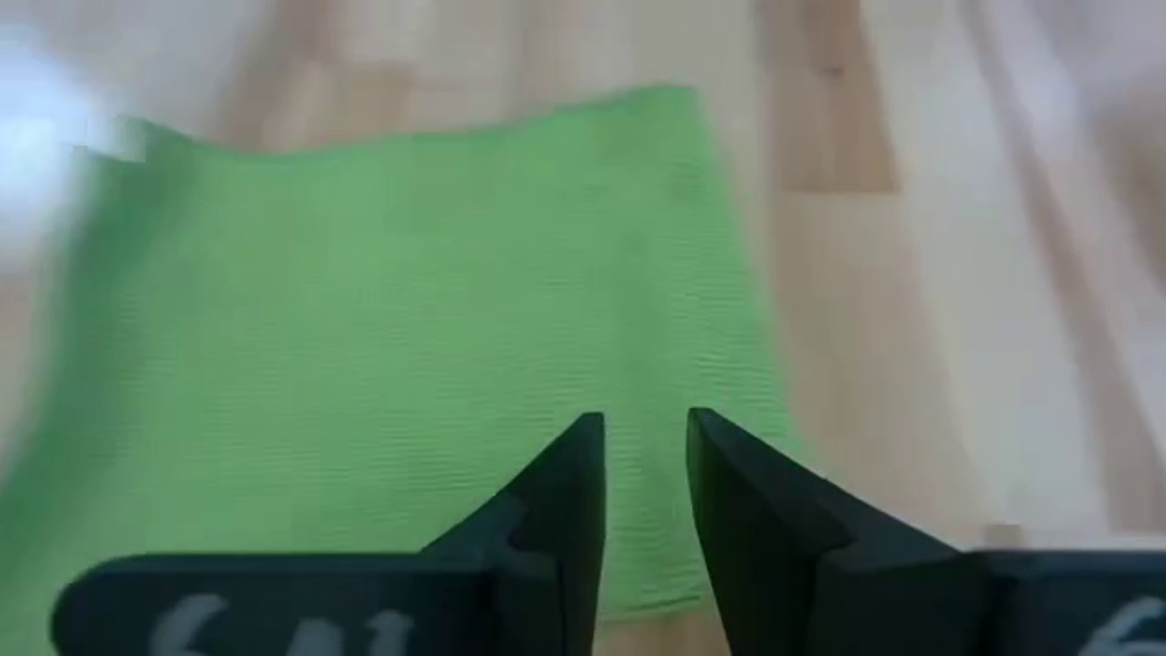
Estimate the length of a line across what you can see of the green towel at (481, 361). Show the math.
Real size ≈ 21.2 cm
Edges: (48, 391), (770, 342)
Size in the image = sqrt((770 - 48)^2 + (391 - 342)^2) = 724 px
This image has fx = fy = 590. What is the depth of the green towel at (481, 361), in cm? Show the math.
Distance from the camera = focal length * real size / size in the image = 590 * 21.2 / 724 = 17.3 cm
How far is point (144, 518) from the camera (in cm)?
15.3
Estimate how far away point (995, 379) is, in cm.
15.5
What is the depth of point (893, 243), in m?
0.179
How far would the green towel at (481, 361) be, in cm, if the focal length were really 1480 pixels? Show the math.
Distance from the camera = focal length * real size / size in the image = 1480 * 21.2 / 724 = 43.3 cm
